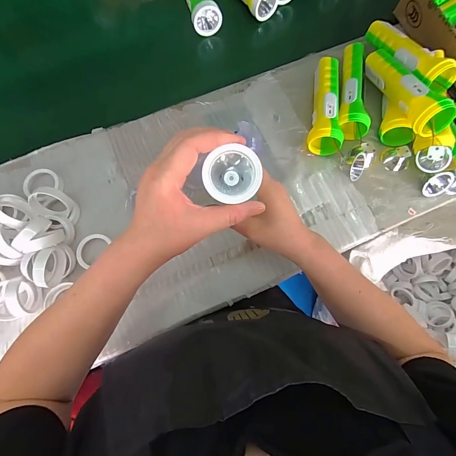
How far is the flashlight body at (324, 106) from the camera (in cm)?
45.9
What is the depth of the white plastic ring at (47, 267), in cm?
39.3
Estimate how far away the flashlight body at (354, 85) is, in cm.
46.2
